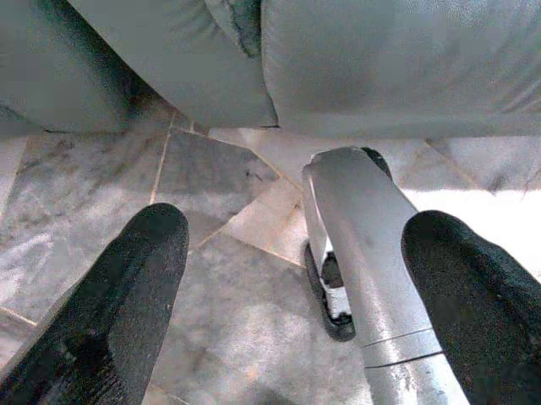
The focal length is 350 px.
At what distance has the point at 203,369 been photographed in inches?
23.58

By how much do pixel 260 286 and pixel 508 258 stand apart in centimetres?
57.8

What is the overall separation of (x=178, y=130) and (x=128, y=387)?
2.244 feet

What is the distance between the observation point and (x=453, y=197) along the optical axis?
658 mm

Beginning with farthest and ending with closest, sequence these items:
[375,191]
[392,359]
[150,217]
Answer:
[375,191]
[392,359]
[150,217]

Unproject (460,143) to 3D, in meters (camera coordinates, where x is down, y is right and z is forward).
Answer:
(-0.115, 0.372, 0.680)

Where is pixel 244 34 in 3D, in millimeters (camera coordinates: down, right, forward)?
(-165, -32, 334)

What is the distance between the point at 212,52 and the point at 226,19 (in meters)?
0.072

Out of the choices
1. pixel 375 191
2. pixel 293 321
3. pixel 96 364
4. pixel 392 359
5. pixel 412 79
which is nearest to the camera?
pixel 96 364

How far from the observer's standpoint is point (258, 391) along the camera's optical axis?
0.588m

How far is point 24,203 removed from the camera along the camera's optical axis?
68.5 centimetres

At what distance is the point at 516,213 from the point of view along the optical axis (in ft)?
2.123

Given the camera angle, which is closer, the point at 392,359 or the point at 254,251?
the point at 392,359

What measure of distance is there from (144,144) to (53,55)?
0.289m

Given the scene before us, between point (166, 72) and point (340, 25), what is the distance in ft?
0.810

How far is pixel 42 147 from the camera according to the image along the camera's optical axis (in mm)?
707

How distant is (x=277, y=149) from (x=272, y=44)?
1.227ft

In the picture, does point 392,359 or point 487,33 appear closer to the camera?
point 392,359

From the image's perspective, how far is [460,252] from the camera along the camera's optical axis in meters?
0.078

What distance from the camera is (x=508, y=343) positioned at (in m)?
0.061

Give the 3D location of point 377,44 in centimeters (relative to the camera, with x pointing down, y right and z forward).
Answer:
(-13.6, 8.8, 29.2)

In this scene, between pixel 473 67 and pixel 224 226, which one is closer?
pixel 473 67

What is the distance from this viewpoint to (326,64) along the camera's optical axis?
314mm
